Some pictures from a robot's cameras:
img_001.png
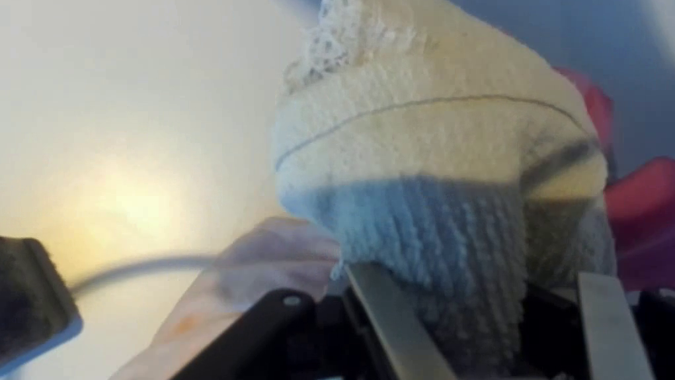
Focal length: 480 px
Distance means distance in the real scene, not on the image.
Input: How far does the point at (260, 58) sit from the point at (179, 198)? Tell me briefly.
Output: roughly 85 mm
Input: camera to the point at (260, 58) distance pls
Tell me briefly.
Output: Somewhere near 260 mm.
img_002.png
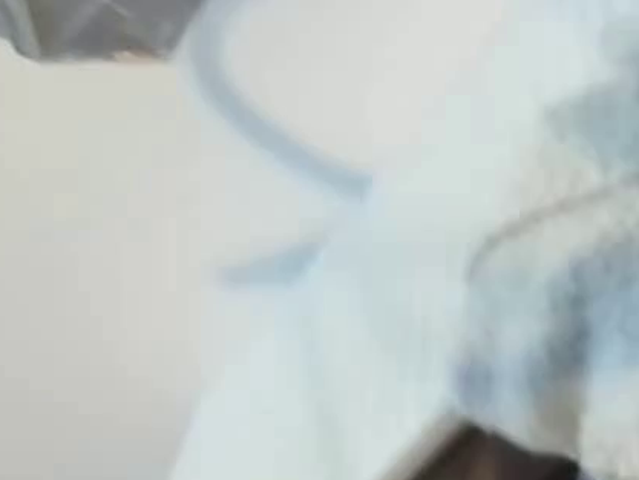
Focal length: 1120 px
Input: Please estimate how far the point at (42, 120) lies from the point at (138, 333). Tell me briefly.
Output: Around 71 mm.
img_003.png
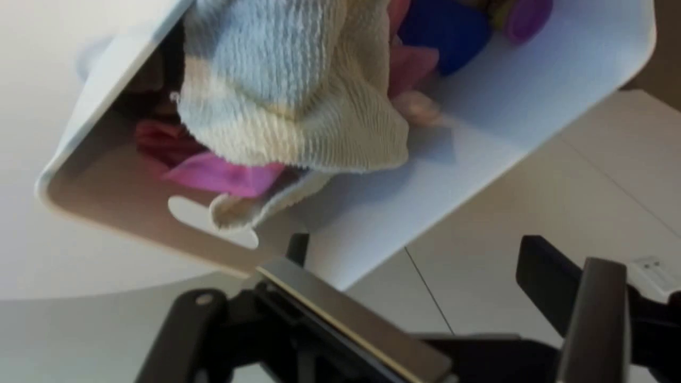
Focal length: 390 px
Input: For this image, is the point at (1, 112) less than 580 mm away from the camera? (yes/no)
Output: yes
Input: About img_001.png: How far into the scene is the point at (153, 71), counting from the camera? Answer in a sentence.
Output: It's 246 mm away.
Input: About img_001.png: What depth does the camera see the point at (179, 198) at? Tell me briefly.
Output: Approximately 245 mm.
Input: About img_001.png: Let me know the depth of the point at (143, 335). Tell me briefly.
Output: Maybe 239 mm.
